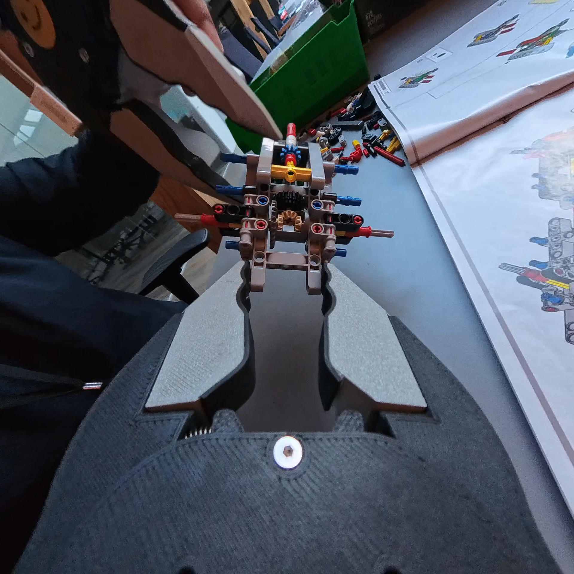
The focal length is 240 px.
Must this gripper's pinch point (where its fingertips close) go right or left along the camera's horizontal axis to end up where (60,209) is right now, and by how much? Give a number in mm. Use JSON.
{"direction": "left", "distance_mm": 308}

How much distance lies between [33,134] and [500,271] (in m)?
4.696

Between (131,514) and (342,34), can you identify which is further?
(342,34)

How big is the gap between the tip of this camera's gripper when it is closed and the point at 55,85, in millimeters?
186

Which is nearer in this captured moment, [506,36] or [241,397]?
[241,397]

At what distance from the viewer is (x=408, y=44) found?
408 mm

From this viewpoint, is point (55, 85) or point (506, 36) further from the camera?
point (506, 36)

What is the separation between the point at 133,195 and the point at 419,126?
1.186ft

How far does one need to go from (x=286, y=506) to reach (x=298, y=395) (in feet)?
0.435

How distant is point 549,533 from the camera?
0.083 meters

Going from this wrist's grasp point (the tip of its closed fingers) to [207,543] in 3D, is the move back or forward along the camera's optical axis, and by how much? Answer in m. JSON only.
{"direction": "back", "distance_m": 0.114}

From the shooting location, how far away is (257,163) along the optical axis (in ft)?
0.490

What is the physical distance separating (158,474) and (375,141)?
349 mm

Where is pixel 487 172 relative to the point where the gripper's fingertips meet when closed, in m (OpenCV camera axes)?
(0.145, -0.068, 0.021)

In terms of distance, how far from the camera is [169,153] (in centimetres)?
16.2

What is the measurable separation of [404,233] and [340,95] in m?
0.403

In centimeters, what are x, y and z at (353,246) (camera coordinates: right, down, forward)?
(6.0, -3.7, 22.0)

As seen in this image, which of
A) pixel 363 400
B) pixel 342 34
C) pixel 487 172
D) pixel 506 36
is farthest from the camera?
pixel 342 34

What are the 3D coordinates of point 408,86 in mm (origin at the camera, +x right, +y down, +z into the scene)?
(155, -256, 308)

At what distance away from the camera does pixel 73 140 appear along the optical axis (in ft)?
10.393

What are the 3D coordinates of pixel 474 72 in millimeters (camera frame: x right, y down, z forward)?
(190, -218, 245)

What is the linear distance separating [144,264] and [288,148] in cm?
383.4

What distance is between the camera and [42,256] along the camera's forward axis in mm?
322

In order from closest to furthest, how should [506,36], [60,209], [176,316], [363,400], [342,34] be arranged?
[363,400]
[176,316]
[506,36]
[60,209]
[342,34]

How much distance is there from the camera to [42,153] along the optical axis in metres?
3.030

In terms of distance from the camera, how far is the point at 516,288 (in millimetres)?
125

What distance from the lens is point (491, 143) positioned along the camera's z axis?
186 millimetres
